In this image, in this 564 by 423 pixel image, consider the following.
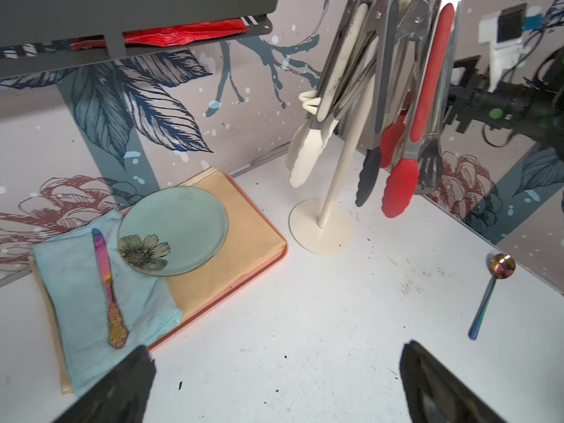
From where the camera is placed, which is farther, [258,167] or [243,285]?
[258,167]

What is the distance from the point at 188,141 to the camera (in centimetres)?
55.0

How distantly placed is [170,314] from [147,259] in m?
0.12

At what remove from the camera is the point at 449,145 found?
63.2cm

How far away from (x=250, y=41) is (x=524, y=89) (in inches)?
18.24

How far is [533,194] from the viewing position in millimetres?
551

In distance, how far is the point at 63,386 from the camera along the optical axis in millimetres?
311

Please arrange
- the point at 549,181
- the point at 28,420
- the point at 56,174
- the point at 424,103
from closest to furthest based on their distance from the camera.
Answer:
1. the point at 424,103
2. the point at 28,420
3. the point at 56,174
4. the point at 549,181

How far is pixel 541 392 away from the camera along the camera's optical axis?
40.3 centimetres

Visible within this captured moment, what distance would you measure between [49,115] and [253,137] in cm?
41.1

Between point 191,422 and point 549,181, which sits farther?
point 549,181

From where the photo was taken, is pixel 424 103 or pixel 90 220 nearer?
pixel 424 103

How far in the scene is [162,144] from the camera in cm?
51.3

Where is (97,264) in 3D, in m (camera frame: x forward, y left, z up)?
(0.428, 0.320, -0.085)

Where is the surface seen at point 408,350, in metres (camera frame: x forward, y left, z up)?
(0.092, -0.044, -0.046)

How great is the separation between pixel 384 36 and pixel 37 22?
29.4cm

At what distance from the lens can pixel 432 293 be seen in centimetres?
48.5

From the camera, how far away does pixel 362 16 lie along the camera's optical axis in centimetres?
25.0

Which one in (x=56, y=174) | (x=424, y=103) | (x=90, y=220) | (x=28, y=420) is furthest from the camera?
(x=90, y=220)

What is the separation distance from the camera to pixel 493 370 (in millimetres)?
413

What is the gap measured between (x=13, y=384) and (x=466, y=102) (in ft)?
2.38

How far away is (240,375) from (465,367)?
0.35m

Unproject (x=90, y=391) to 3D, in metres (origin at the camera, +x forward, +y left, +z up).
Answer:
(0.071, 0.055, -0.048)
